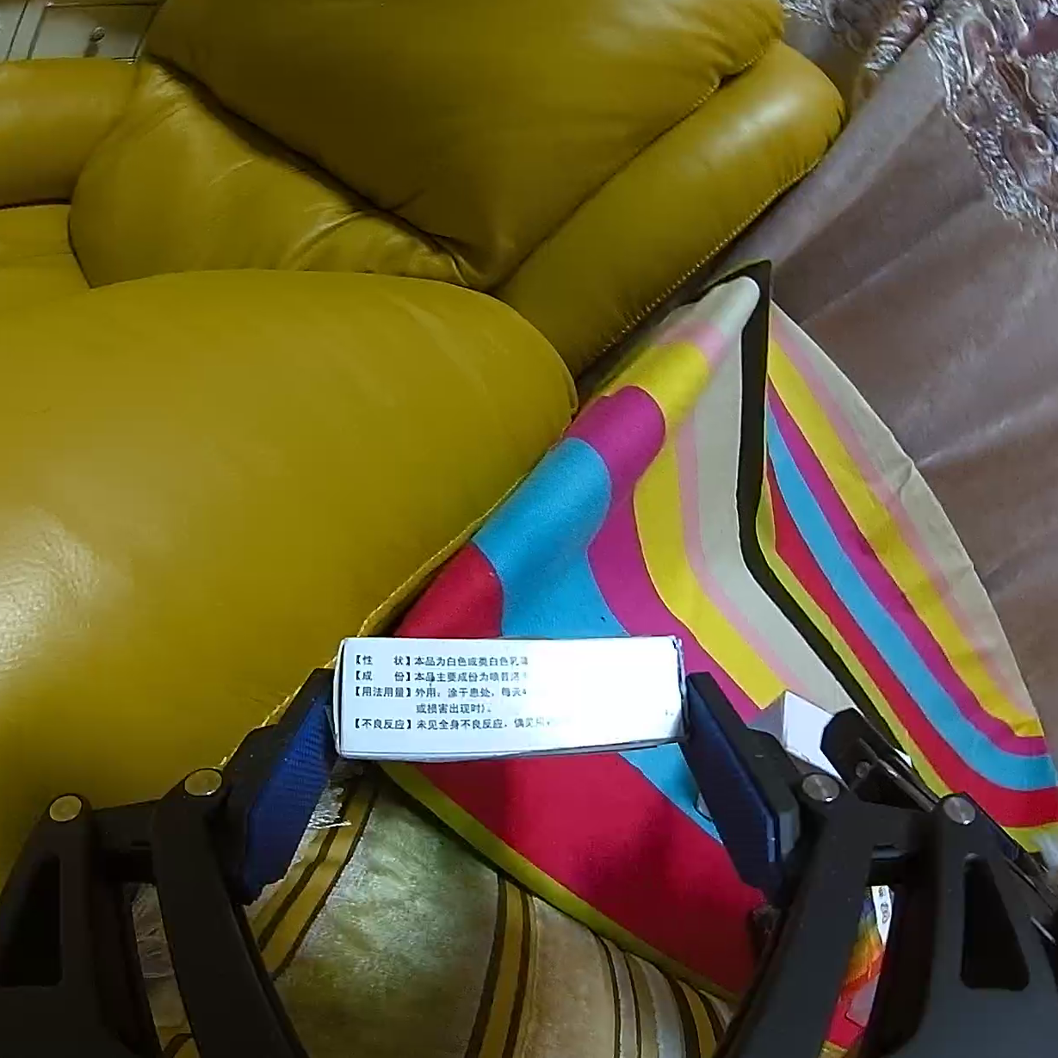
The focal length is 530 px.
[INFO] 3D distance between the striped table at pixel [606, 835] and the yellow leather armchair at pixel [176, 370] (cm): 22.8
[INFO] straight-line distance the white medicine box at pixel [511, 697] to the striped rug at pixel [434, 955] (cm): 9.2
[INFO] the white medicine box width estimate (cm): 2.4
